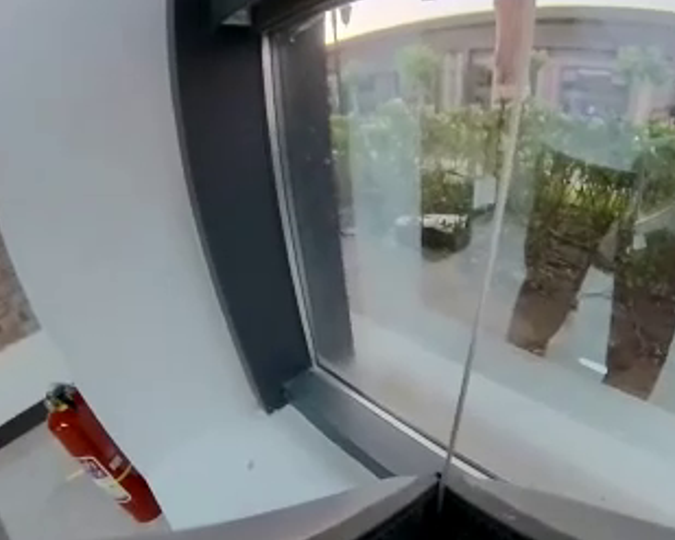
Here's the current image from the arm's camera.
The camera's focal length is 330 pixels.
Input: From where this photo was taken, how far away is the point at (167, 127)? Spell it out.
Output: Forty-three centimetres.
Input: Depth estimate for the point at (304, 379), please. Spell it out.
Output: Sixty-one centimetres.
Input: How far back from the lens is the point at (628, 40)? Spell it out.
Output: Fifteen centimetres.
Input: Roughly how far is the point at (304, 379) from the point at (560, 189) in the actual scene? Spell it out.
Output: Fifty-three centimetres.
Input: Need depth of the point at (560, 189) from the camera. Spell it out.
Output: Twenty-four centimetres.
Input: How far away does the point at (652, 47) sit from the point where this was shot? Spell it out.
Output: Fourteen centimetres.
